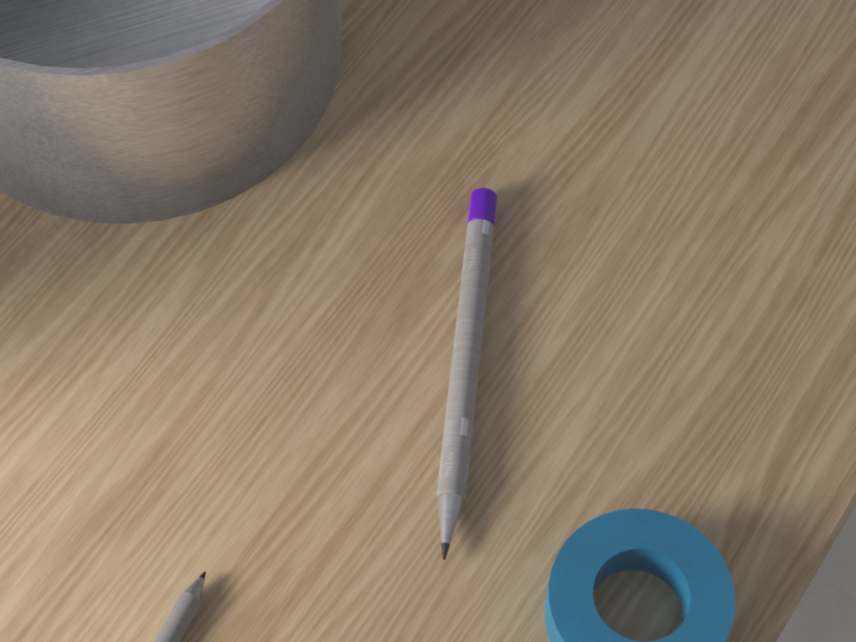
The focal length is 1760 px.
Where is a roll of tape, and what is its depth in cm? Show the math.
Pixel: (645, 551)
Edges: (550, 575), (730, 575)
Apparent size = 730 - 550 = 180 px
True size ≈ 5.9 cm
Depth = focal length · true size / apparent size = 1760 · 5.9 / 180 = 57.7 cm
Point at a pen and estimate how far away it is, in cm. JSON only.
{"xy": [465, 362], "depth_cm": 62.8}
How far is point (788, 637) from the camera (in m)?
1.36
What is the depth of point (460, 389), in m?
0.62
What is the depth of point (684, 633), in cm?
56.9
